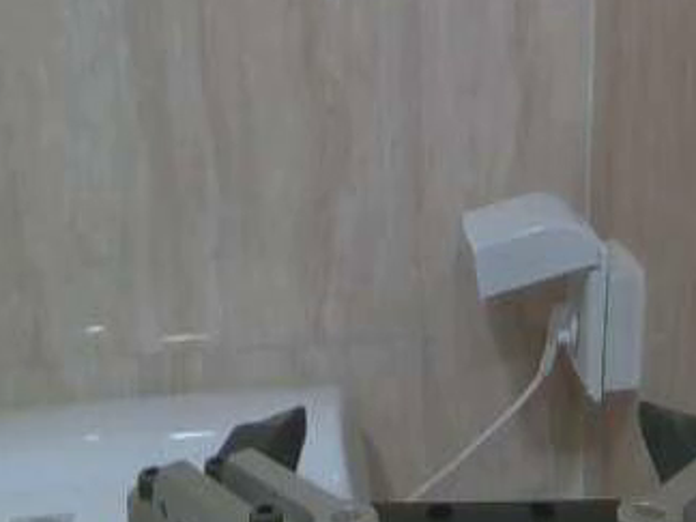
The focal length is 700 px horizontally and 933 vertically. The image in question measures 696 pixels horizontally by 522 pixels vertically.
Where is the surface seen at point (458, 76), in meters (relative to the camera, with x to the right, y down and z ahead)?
(0.115, -0.144, 0.709)

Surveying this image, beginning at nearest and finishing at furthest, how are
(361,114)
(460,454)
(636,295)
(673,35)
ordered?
(673,35) < (636,295) < (361,114) < (460,454)

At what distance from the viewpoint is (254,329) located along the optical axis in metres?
0.762

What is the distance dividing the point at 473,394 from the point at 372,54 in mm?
299

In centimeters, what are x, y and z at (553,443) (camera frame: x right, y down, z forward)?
(23.4, 15.5, 77.8)

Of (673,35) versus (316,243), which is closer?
(673,35)

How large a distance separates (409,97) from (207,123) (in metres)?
0.203

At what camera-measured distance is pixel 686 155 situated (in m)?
0.519

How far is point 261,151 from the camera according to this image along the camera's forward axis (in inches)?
28.61

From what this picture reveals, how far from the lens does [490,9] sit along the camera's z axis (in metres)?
0.696

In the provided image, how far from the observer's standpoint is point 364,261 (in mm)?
748

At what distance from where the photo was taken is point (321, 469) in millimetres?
575

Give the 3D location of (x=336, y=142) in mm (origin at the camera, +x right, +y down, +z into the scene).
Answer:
(-10, -92, 724)

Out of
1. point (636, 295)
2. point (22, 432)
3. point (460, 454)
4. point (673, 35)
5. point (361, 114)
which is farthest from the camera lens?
point (460, 454)

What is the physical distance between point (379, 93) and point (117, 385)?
0.356 metres

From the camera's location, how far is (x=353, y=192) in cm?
73.4

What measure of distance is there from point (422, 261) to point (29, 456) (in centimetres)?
38.1

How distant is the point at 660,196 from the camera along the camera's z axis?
56.6 cm

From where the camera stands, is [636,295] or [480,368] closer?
[636,295]

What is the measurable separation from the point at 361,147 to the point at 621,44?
10.62 inches

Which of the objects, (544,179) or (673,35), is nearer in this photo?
(673,35)

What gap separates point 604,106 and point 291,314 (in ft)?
1.196

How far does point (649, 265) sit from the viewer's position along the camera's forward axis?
0.588 metres
